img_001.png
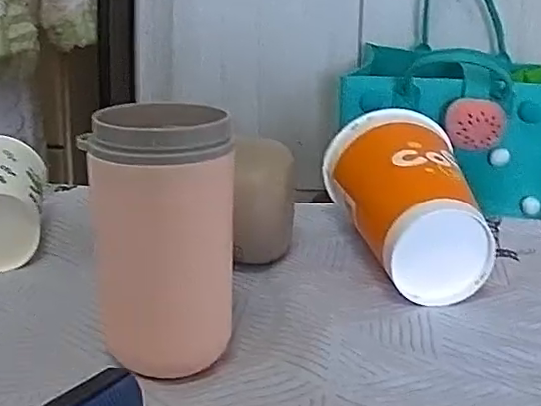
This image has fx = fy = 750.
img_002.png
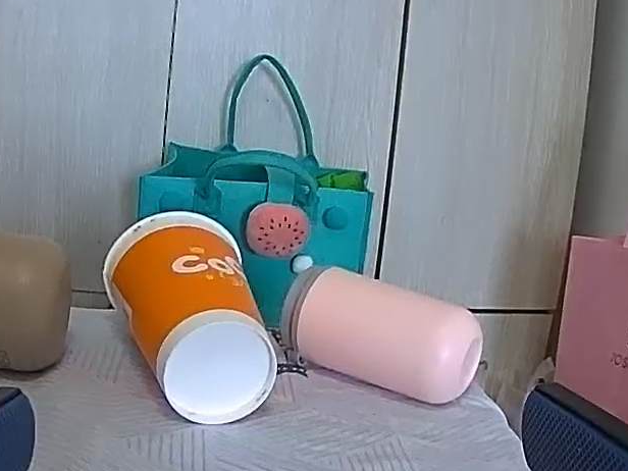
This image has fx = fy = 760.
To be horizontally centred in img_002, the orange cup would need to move right.
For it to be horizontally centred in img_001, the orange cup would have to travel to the left.
